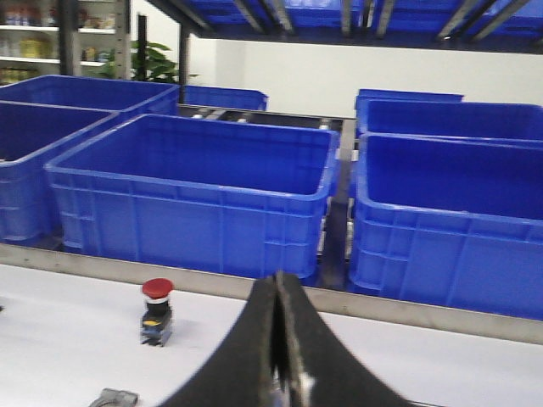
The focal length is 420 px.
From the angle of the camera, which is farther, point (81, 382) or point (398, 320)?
point (398, 320)

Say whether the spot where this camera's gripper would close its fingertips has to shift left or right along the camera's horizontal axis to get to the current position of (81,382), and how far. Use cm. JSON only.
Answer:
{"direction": "left", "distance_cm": 20.7}

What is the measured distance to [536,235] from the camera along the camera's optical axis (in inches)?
20.49

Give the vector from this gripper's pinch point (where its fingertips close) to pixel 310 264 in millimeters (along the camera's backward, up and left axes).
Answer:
(-509, -73, -60)

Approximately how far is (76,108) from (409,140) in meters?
0.70

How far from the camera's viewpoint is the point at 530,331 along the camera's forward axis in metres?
0.57

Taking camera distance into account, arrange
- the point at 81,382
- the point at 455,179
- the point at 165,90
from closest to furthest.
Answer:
1. the point at 81,382
2. the point at 455,179
3. the point at 165,90

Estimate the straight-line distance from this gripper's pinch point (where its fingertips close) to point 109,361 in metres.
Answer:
0.45

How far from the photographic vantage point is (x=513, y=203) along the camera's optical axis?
2.675ft

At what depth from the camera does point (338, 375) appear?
69 millimetres

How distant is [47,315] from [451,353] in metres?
0.54

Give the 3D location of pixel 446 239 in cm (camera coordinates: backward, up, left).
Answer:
(-54.7, -5.9, -23.1)

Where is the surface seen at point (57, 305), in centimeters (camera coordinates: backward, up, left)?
(-59.6, -15.8, 29.9)

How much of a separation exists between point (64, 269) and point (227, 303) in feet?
0.92

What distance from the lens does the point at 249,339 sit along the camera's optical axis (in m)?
0.08

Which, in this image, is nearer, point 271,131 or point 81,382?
point 81,382

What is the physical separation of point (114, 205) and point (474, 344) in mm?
543

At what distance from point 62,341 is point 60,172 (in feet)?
0.78

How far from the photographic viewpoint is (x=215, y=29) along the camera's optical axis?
2.46m

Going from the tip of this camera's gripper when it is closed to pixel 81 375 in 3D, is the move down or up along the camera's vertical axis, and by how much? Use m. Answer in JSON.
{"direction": "down", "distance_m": 0.170}

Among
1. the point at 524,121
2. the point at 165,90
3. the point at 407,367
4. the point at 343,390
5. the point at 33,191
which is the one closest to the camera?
the point at 343,390

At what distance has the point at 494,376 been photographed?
1.657 feet

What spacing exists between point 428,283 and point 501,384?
0.469ft

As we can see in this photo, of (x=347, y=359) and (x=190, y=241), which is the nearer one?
(x=347, y=359)

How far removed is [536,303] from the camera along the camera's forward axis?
56.4 centimetres

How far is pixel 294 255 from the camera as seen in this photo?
1.989 ft

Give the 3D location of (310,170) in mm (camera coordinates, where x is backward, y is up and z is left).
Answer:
(-865, 50, -87)
